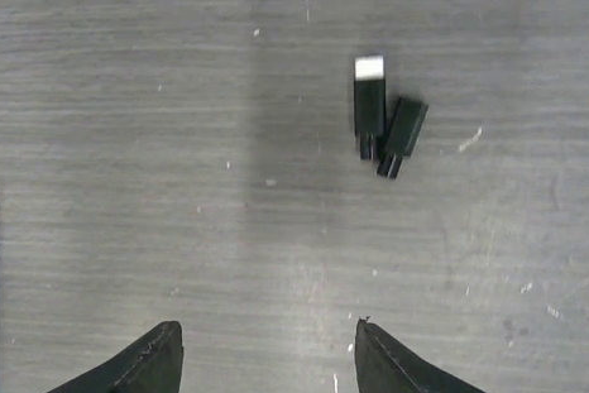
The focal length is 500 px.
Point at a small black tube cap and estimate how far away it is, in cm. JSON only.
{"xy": [411, 111], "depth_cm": 20.1}
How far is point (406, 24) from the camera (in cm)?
20.0
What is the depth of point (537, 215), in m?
0.215
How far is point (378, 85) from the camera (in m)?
0.198
